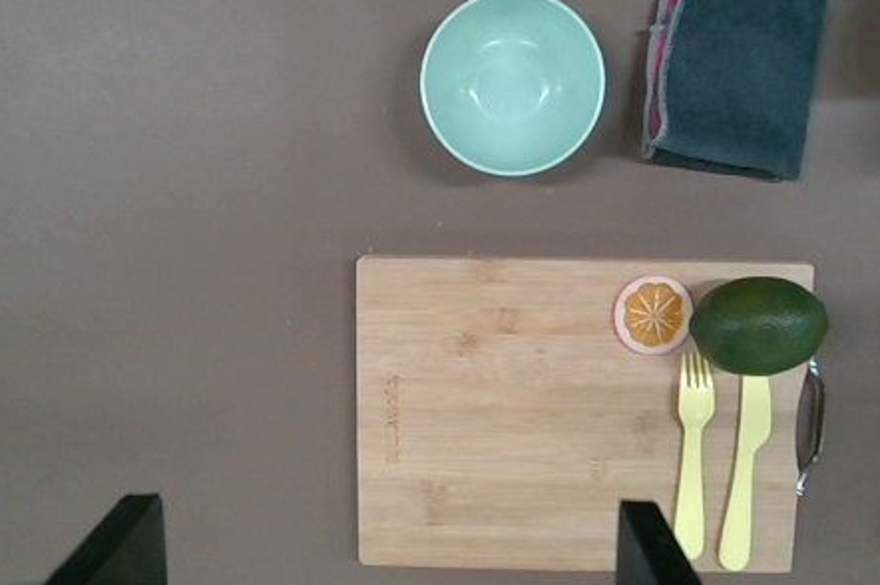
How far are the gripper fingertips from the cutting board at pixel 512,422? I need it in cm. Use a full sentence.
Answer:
Right now, the cutting board at pixel 512,422 is 41.7 cm from the gripper tips.
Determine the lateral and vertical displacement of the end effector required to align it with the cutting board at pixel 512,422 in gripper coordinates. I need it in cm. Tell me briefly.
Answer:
Shift 6.2 cm right and 12.3 cm down.
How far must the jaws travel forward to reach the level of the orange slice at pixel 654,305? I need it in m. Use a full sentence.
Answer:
The gripper's remaining advance to be level with the orange slice at pixel 654,305 is 0.384 m.
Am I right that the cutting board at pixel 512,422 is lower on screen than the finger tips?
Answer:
No.
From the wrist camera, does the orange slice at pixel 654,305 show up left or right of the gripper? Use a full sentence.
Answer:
With the gripper as reference, the orange slice at pixel 654,305 sits to the right.
